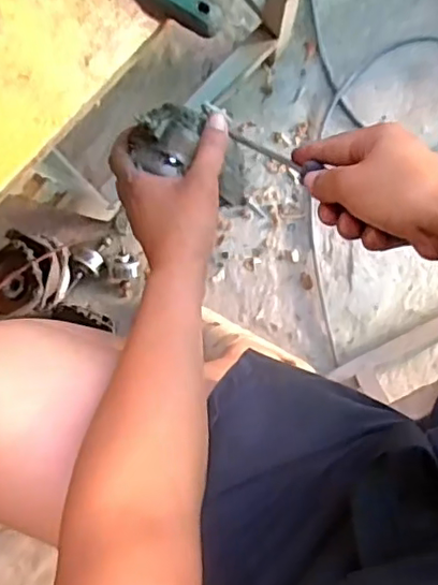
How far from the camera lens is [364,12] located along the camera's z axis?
2.665 ft

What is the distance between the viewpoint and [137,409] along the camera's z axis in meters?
0.39

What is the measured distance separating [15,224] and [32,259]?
10.5 cm

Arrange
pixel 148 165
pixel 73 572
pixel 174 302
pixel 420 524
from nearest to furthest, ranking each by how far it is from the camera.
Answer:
pixel 73 572, pixel 420 524, pixel 174 302, pixel 148 165

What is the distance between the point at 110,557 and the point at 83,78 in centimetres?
27.6

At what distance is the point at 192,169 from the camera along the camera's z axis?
0.51 m

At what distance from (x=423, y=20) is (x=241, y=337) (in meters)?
0.45

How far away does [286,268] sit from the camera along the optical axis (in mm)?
823

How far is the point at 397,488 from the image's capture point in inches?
14.00

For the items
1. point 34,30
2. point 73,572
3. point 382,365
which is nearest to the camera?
point 73,572

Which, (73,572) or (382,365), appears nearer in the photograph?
(73,572)

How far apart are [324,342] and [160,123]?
0.40 m

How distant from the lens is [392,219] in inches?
14.61

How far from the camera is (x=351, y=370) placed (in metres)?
0.79

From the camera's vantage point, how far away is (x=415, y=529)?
1.106 ft

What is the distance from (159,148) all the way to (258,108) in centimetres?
34.2

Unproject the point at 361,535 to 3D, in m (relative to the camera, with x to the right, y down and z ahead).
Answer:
(0.083, 0.142, 0.350)

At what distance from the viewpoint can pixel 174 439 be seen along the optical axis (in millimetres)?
384

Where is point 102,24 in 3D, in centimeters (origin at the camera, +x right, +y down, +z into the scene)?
(-6.8, -15.6, 40.3)

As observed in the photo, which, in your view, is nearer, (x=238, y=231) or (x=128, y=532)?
(x=128, y=532)

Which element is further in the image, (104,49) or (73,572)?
(104,49)

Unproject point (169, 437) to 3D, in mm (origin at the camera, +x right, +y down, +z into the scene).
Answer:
(-30, 90, 383)

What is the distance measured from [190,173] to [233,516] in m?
0.27
